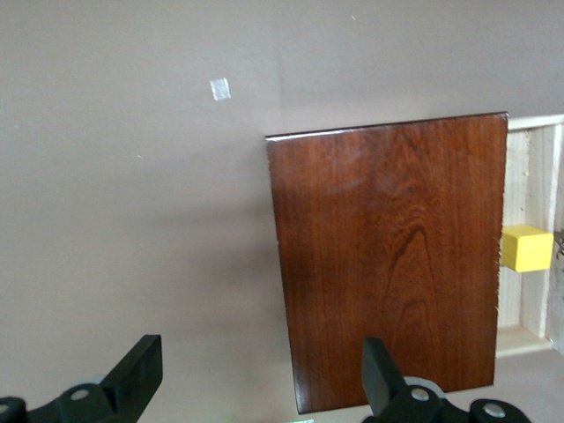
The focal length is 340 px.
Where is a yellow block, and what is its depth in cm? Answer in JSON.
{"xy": [525, 244], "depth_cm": 44.7}
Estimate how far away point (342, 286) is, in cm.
39.0
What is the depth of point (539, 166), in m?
0.45
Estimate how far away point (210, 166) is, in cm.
55.6
